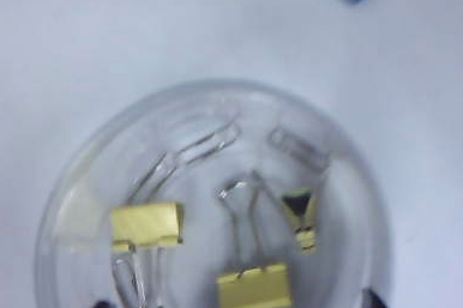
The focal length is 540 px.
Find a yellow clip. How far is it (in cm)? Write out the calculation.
Pixel: (155, 223)
Opposite edges: (113, 229), (183, 221)
Size in pixels = √((183 − 113)² + (229 − 221)²) = 70 px
Physical size ≈ 2.6 cm
Depth = focal length × physical size ÷ size in pixels = 540 × 2.6 ÷ 70 = 20.1 cm
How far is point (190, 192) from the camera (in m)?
0.216
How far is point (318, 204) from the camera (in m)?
0.215
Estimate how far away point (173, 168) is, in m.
0.218
